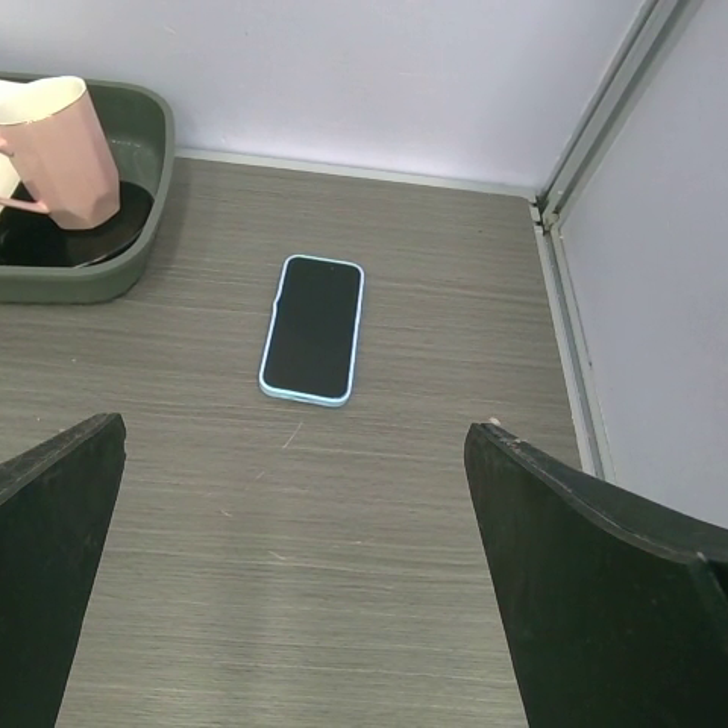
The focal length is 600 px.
- Approach-axis distance from fingertips to the mug near <46, 128>, please.
- 35.1 centimeters
- Looking at the image, is the mug near <46, 128> situated on the gripper's left or right?
- left
